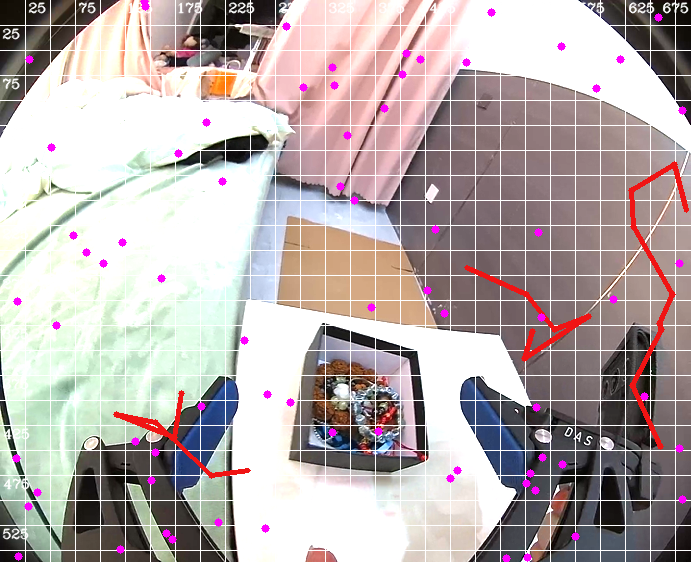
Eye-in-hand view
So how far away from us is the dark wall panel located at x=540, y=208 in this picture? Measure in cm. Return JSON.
{"estimate_cm": 69.5}
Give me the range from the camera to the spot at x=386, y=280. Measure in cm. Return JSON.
{"estimate_cm": 124.0}
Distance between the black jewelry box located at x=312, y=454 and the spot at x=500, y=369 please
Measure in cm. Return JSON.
{"estimate_cm": 35.6}
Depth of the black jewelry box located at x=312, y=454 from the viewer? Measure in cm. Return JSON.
{"estimate_cm": 17.4}
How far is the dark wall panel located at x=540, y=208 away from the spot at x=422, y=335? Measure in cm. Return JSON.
{"estimate_cm": 73.4}
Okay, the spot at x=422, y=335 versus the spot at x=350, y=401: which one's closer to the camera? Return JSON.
{"estimate": "spot at x=350, y=401"}
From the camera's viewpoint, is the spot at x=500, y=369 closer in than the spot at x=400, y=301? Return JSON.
{"estimate": true}
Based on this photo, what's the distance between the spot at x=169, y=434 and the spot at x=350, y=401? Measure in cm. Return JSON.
{"estimate_cm": 17.8}
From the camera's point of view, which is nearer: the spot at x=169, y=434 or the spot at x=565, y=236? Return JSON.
{"estimate": "spot at x=169, y=434"}
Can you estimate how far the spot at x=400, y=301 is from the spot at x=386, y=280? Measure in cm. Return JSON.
{"estimate_cm": 13.2}
